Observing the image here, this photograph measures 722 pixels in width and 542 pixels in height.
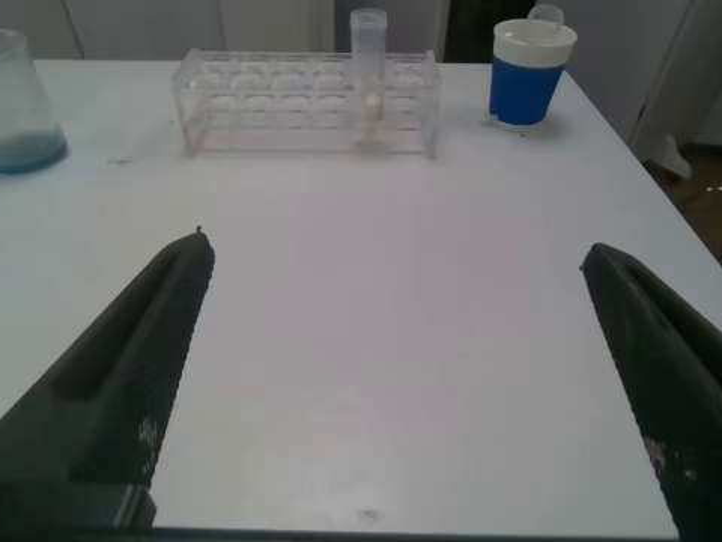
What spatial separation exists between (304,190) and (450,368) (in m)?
0.212

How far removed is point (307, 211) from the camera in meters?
0.405

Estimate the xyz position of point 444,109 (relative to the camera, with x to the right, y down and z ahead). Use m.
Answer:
(0.093, -0.180, 0.546)

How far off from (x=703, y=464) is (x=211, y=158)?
18.06 inches

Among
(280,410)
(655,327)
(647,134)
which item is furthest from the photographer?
(647,134)

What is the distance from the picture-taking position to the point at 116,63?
63.6cm

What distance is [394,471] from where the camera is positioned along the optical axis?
0.248 metres

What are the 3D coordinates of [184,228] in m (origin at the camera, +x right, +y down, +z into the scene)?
(-0.141, -0.034, 0.389)

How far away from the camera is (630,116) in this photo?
1.532 metres

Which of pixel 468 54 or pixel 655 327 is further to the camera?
pixel 468 54

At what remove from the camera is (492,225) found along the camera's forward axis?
39.5 centimetres

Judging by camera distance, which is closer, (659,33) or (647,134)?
(659,33)

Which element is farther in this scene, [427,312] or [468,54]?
[468,54]

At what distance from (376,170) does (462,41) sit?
7.340ft

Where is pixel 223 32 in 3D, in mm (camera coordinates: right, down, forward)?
(-365, -633, 1293)

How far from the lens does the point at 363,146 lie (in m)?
0.476

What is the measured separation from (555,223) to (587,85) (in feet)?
4.435

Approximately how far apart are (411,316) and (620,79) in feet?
4.947

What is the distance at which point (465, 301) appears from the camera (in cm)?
33.3

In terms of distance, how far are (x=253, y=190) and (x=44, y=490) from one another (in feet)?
1.262

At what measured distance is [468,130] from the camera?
51.1 cm

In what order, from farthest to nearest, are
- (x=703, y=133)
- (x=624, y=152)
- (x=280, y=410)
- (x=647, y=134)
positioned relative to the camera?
(x=703, y=133)
(x=647, y=134)
(x=624, y=152)
(x=280, y=410)

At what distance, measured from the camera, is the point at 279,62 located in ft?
1.565
